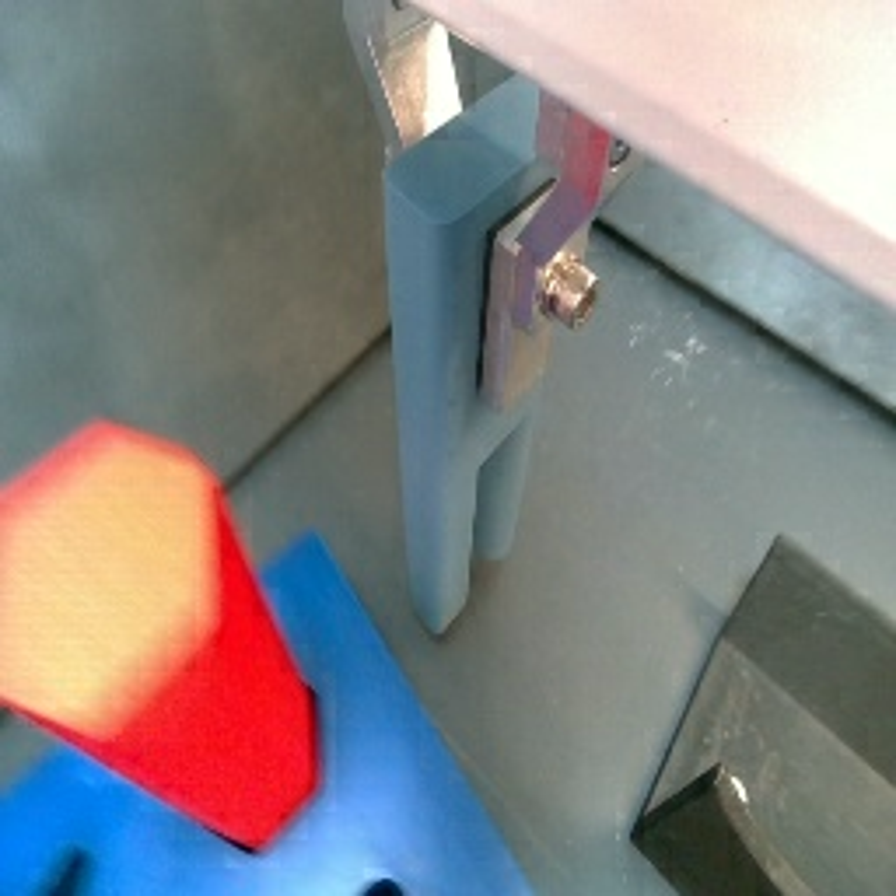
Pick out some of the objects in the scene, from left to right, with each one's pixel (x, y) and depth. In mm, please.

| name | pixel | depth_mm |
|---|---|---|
| red hexagonal block | [134, 621] | 86 |
| blue plastic board | [393, 803] | 166 |
| dark gray metal block | [778, 775] | 212 |

